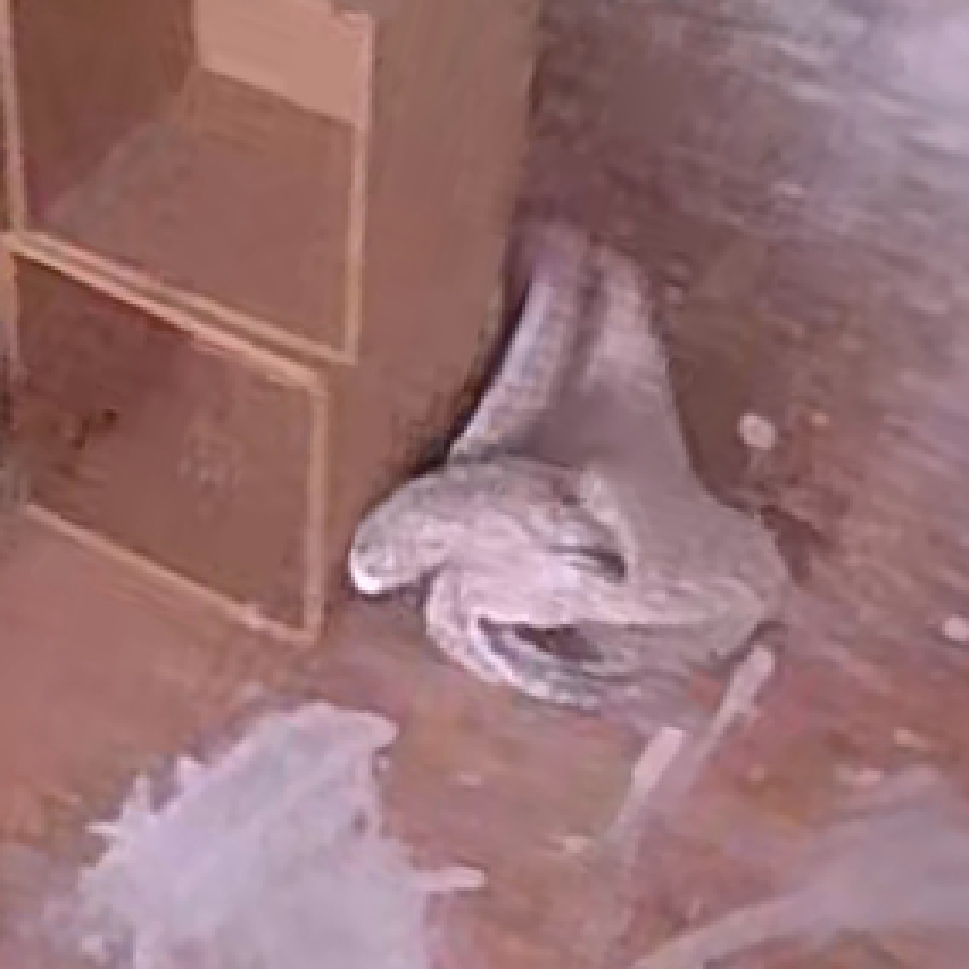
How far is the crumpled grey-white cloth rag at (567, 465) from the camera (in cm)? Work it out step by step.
Opposite edges: (646, 287), (432, 643)
True span ≈ 13.0 cm
Span in the image = sqrt((646 - 432)^2 + (643 - 287)^2) = 415 px
Focal length ≈ 2460 px
Depth = focal length * true span / span in the image = 2460 * 13.0 / 415 = 77.1 cm
